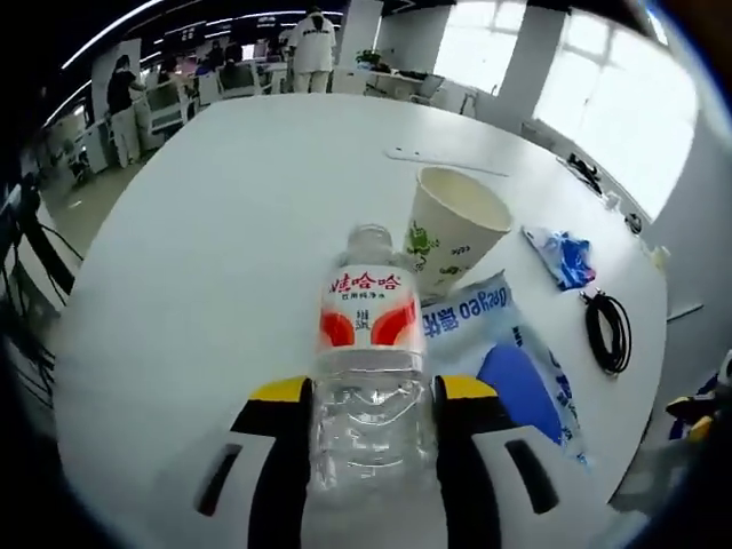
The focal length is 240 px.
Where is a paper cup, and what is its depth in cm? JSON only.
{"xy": [454, 229], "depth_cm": 13.8}
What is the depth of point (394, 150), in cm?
37.4
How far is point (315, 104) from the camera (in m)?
0.55
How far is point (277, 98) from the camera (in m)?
0.58
